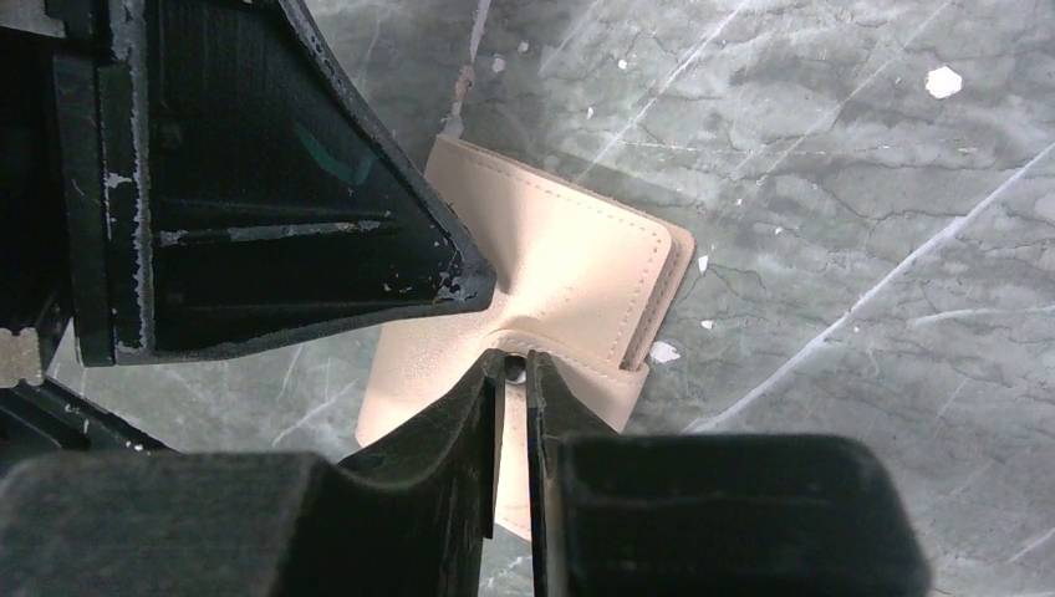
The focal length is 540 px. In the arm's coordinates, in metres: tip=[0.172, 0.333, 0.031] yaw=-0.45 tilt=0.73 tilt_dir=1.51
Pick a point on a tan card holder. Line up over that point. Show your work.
Tan card holder: pixel (587, 260)
Spot straight below the gripper: (543, 339)
Error right in the image ≈ 0.017 m
Error up in the image ≈ 0.028 m
Image right, in the arm's axes = (cos(yaw), sin(yaw)) = (cos(-0.45), sin(-0.45)) = (0.900, -0.435)
Image up, in the arm's axes = (-sin(yaw), cos(yaw)) = (0.435, 0.900)
Move = error right × image right + error up × image up = 0.017 × (0.900, -0.435) + 0.028 × (0.435, 0.900) = (0.027, 0.018) m
Goal = tip + move = (0.172, 0.333) + (0.027, 0.018) = (0.199, 0.351) m
Distance to move = √(0.027² + 0.018²) = 0.032 m
Lined up to begin with (within 0.02 m)? 0.032 ≥ 0.02, so no
